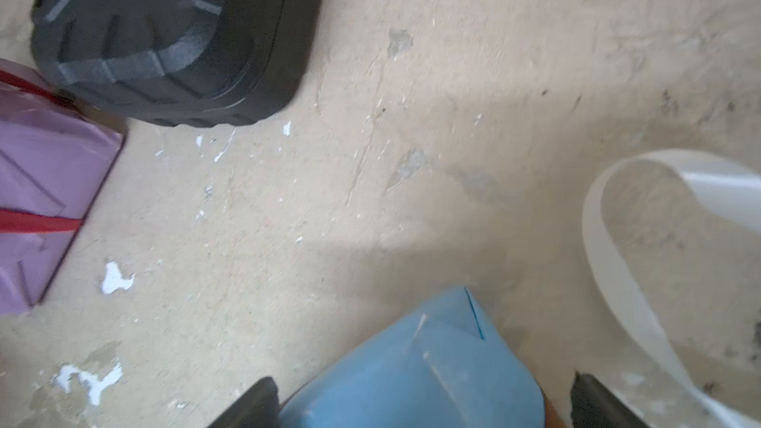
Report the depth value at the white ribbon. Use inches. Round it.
5 in.
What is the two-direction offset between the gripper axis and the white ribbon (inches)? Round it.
Right 5 in / up 1 in.
